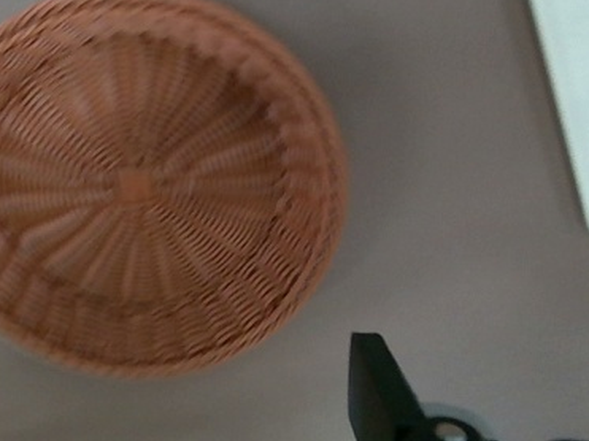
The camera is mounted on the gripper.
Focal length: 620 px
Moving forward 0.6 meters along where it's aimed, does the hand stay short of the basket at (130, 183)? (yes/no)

No.

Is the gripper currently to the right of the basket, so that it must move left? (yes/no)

Yes.

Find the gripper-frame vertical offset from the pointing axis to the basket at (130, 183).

Down 0.026 meters.

